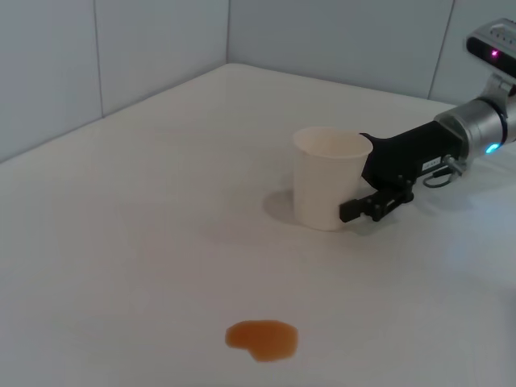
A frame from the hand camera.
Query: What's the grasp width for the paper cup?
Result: 0.061m.
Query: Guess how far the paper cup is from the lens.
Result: 0.420m.
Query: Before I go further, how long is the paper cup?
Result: 0.095m.
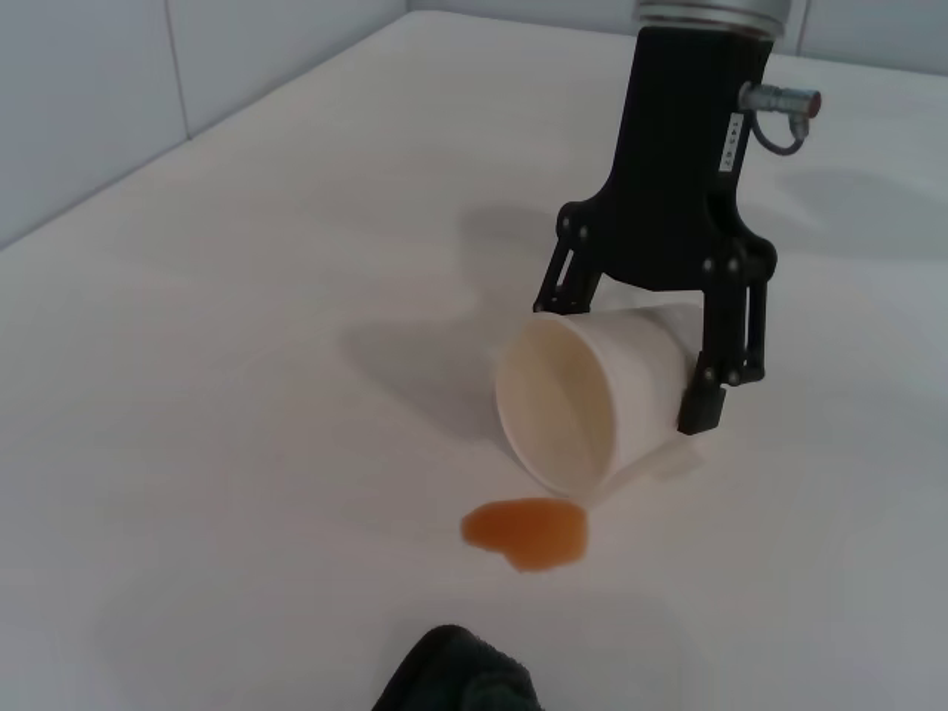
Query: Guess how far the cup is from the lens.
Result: 0.359m.
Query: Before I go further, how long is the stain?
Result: 0.048m.
